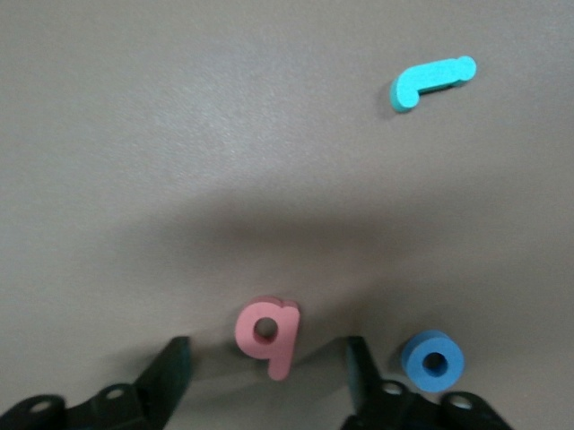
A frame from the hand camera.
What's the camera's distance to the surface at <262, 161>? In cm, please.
14.1 centimeters.
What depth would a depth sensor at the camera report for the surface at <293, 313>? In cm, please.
14.2 centimeters.
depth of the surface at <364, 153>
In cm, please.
14.2 centimeters.
